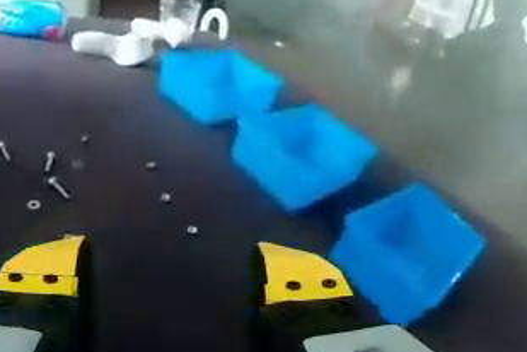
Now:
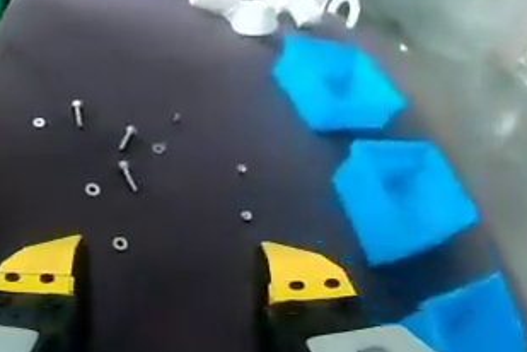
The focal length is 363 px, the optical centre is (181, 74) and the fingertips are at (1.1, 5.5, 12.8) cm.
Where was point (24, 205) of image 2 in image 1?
out of view
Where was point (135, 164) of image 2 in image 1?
[62, 179]
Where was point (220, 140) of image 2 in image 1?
[128, 148]
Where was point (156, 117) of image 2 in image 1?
[69, 141]
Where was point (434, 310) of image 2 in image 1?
[361, 223]
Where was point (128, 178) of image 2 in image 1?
[60, 190]
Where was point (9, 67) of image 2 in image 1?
out of view
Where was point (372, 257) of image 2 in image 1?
[289, 205]
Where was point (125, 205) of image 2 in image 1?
[63, 210]
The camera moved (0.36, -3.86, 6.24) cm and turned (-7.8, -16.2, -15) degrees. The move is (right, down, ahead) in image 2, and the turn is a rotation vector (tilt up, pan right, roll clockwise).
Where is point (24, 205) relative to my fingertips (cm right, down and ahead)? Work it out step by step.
Same point in image 1: out of view, so can't triangulate
Estimated depth ~ 22.0 cm
Right of the camera ~ -10.7 cm
Down from the camera ~ 9.0 cm
From the fingertips = (right, down, depth) - fingertips = (-10.7, 9.0, 22.0) - (1.1, 5.5, 12.8) = (-11.8, 3.5, 9.2) cm
Between the fingers? no
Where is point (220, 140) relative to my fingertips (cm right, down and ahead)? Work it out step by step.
Same point in image 1: (128, 148)
Lens distortion: small
Without the rotation = (128, 148) rotated by (7.8, 16.2, 15) degrees = (220, 95)
Shift in y = 95 - 140 = -45 px
Pixels from centre = 95 - 74 = 21 px
Depth = (focal length * move down - pixels from centre * move ahead) / shift = (363 * (-3.86) - 21 * 6.24) / (-45) = (-1401.18 - 131.04) / (-45) = -1532.22 / (-45) = 34.0 cm
Right of the camera = (x - centre x) * depth / focal length = (220 - 181) * 34.0 / 363 = 3.7 cm
Down from the camera = (y - centre y) * depth / focal length = (140 - 74) * 34.0 / 363 = 6.2 cm
From the fingertips = (right, down, depth) - fingertips = (3.7, 6.2, 34.0) - (1.1, 5.5, 12.8) = (2.6, 0.7, 21.2) cm
Between the fingers? no
